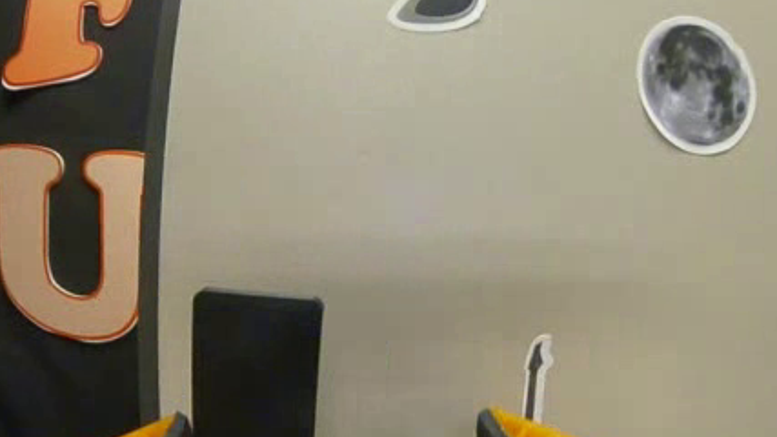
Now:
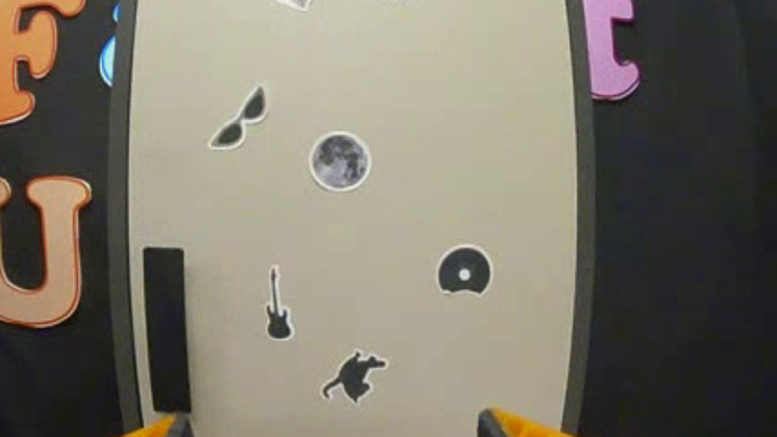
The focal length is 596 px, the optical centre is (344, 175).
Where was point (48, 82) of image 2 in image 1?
[119, 32]
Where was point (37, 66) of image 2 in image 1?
[108, 12]
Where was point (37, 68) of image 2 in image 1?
[108, 14]
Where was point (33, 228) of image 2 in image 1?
[89, 215]
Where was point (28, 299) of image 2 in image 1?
[78, 306]
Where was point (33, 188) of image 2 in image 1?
[92, 164]
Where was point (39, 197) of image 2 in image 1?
[98, 176]
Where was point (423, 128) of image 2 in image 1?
out of view
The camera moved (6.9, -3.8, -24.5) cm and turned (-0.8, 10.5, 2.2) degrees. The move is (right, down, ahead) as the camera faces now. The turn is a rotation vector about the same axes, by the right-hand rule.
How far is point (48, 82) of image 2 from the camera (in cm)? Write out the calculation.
Same point in image 1: (119, 32)
Lens distortion: too large to triangulate
Depth by eye ≈ 89.8 cm
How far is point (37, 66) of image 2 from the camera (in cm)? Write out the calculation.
Same point in image 1: (108, 12)
Lens distortion: too large to triangulate
Depth by eye ≈ 90.1 cm
